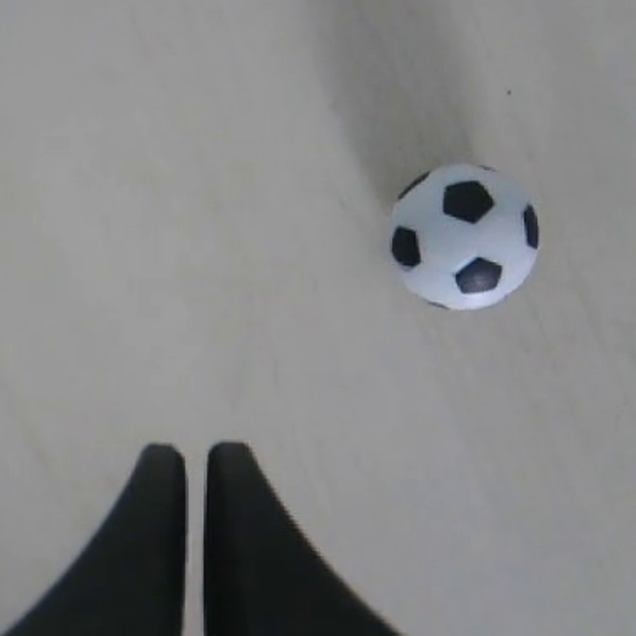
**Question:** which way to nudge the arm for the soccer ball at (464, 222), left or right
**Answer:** Right

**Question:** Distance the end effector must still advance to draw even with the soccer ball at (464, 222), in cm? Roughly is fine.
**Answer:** Around 8 cm

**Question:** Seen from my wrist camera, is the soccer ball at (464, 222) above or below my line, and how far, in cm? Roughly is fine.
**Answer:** Up: 2 cm

